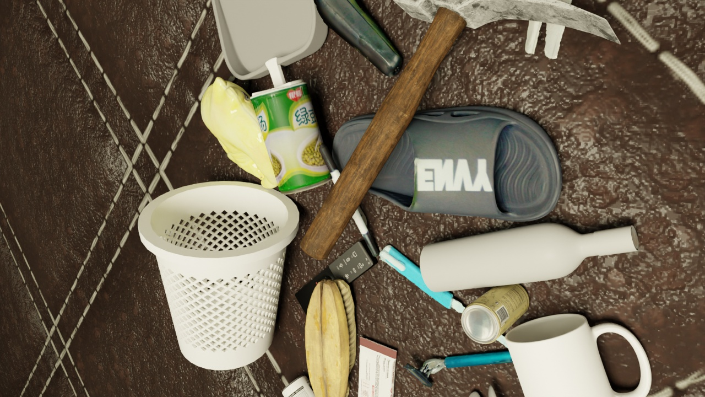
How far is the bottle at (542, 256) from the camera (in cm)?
47.7
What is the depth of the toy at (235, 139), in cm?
67.4
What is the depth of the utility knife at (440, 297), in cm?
56.1
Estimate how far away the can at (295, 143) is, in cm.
59.2
